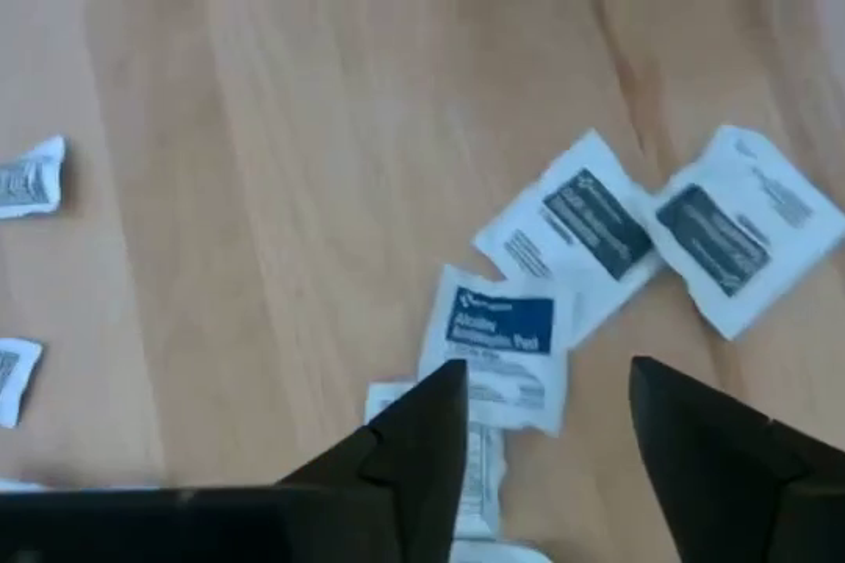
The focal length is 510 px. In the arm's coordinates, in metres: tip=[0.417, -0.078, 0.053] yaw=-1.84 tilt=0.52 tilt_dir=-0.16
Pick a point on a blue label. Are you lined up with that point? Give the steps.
Blue label: at (496, 322)
Where the gripper would land: (542, 374)
Gap right in the image ≈ -0.015 m
Gap up in the image ≈ 0.017 m
Image right, in the arm's axes = (cos(yaw), sin(yaw)) = (cos(-1.84), sin(-1.84)) = (-0.266, -0.964)
Image up, in the arm's axes = (-sin(yaw), cos(yaw)) = (0.964, -0.266)
Move = gap right · image right + gap up · image up = -0.015 · (-0.266, -0.964) + 0.017 · (0.964, -0.266) = (0.020, 0.010) m
New position = tip + move = (0.417, -0.078) + (0.020, 0.010) = (0.437, -0.068) m
Distance to move = √(0.020² + 0.010²) = 0.022 m
Lined up (within 0.02 m)? 0.022 ≥ 0.02, so no
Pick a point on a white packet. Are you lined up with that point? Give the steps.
White packet: at (568, 236)
Where the gripper would land: (542, 374)
Gap right in the image ≈ 0.009 m
Gap up in the image ≈ 0.045 m
Image right, in the arm's axes = (cos(yaw), sin(yaw)) = (cos(-1.84), sin(-1.84)) = (-0.266, -0.964)
Image up, in the arm's axes = (-sin(yaw), cos(yaw)) = (0.964, -0.266)
Move = gap right · image right + gap up · image up = 0.009 · (-0.266, -0.964) + 0.045 · (0.964, -0.266) = (0.041, -0.021) m
New position = tip + move = (0.417, -0.078) + (0.041, -0.021) = (0.458, -0.099) m
Distance to move = √(0.041² + (-0.021)²) = 0.046 m
Lined up (within 0.02 m)? 0.046 ≥ 0.02, so no
